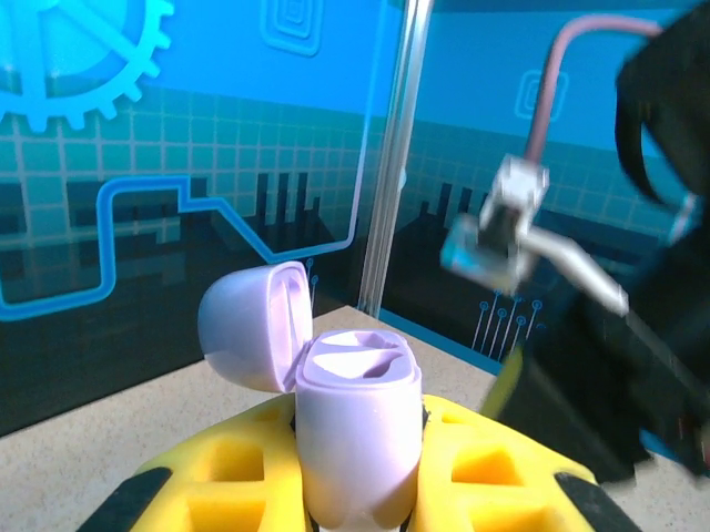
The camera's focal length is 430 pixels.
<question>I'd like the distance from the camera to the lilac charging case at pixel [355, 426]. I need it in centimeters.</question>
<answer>Maybe 6.0 cm.</answer>
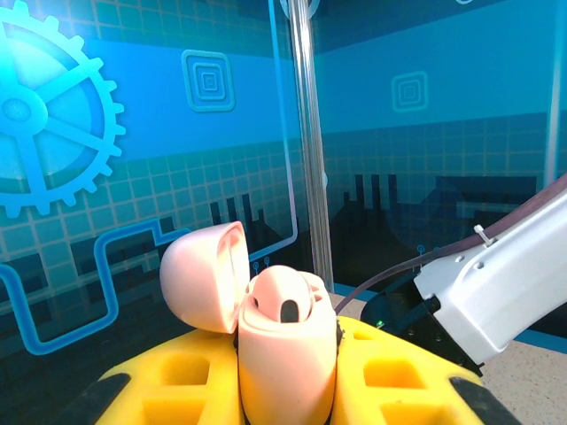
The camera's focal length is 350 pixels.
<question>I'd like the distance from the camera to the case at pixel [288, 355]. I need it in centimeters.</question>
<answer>Maybe 6.3 cm.</answer>
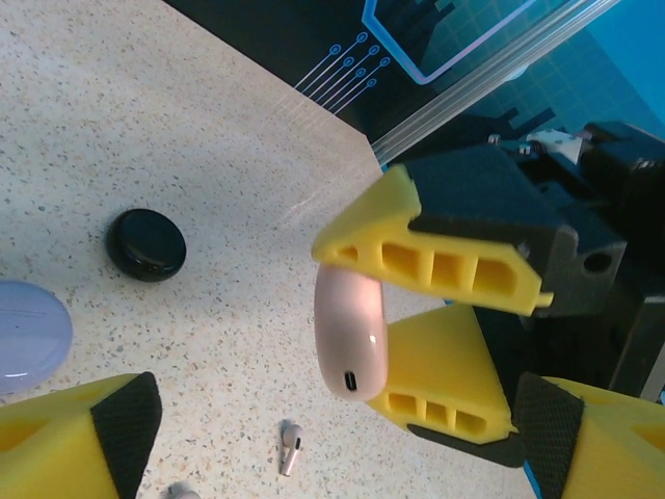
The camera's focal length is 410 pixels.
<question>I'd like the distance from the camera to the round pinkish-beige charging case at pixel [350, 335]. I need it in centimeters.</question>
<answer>Maybe 11.4 cm.</answer>
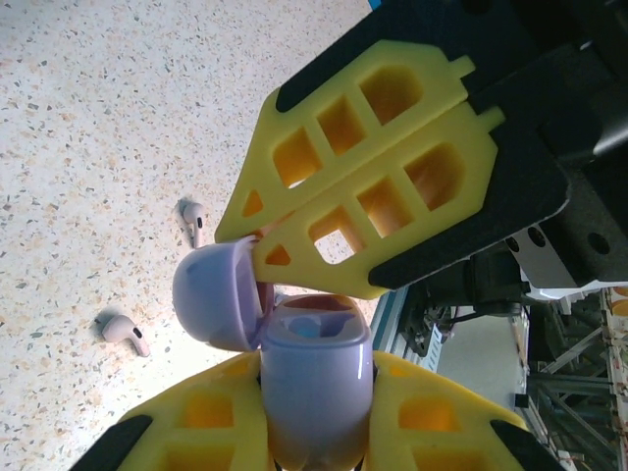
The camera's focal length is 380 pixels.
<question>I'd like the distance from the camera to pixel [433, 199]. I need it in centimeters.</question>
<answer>Maybe 8.1 cm.</answer>
